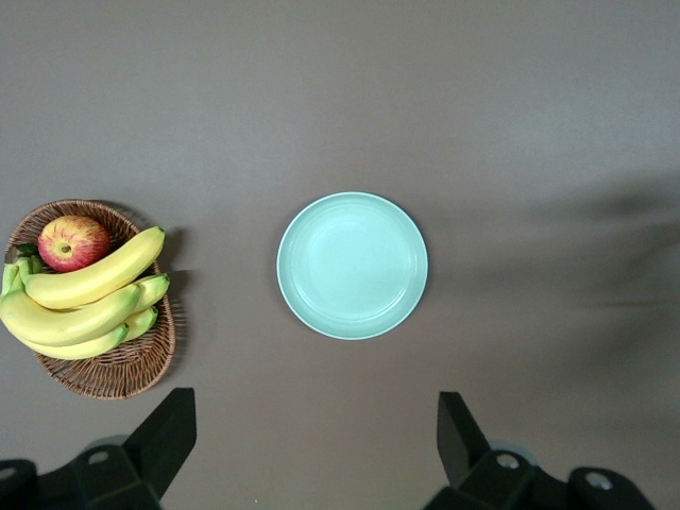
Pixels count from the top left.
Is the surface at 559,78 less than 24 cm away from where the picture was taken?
no
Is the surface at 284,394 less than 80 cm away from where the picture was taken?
yes
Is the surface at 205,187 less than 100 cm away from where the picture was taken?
yes
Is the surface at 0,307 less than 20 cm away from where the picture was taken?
no
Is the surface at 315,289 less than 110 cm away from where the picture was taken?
yes
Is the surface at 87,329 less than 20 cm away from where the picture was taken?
no
